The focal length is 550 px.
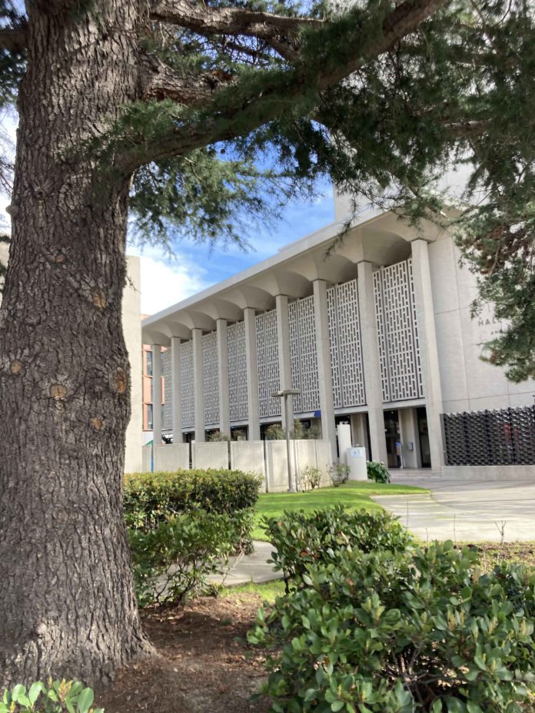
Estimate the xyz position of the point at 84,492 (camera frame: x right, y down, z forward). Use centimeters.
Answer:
(-92, 68, 279)

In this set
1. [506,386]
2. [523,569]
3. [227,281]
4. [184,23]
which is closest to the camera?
[523,569]

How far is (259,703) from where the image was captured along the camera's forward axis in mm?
2623

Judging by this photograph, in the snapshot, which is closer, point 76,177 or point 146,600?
point 76,177

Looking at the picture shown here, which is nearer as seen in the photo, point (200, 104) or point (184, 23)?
point (200, 104)

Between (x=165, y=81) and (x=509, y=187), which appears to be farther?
(x=509, y=187)

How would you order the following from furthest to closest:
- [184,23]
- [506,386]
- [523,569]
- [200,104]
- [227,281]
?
[227,281]
[506,386]
[184,23]
[200,104]
[523,569]

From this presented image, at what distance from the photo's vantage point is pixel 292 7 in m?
3.95

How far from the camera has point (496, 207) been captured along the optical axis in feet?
18.2

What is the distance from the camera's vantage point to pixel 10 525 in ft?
8.87

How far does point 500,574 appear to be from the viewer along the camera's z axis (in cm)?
252

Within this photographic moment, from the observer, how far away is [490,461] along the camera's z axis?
20.5m

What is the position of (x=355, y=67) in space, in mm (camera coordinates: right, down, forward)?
(476, -1560, 2994)

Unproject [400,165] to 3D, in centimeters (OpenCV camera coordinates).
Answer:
(95, -137, 398)

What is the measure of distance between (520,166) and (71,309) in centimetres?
392

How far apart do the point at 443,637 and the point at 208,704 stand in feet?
4.18

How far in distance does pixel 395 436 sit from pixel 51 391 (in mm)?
29191

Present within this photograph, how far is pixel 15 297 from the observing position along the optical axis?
295 cm

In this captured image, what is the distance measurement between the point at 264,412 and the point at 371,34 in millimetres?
33838

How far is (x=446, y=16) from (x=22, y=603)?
3.99m

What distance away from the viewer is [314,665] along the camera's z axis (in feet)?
6.37

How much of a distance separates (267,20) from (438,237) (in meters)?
22.9

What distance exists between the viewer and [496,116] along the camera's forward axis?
3557 mm
